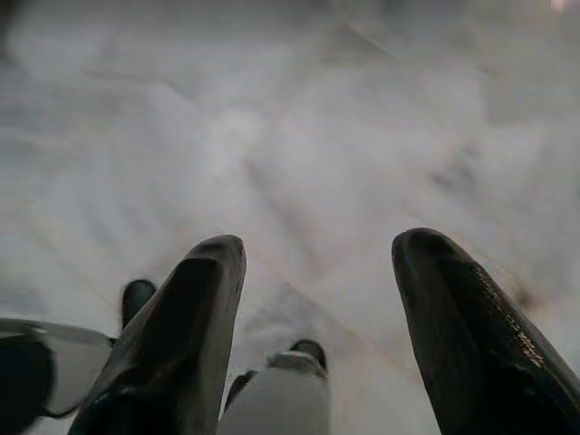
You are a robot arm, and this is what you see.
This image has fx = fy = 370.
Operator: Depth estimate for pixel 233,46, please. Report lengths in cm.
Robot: 80.1
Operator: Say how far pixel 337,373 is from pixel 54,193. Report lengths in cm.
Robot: 68.6
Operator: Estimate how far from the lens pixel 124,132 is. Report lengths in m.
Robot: 0.799
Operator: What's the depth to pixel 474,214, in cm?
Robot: 58.7
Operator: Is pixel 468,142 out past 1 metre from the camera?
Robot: no
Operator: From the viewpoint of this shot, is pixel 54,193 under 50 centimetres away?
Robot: no
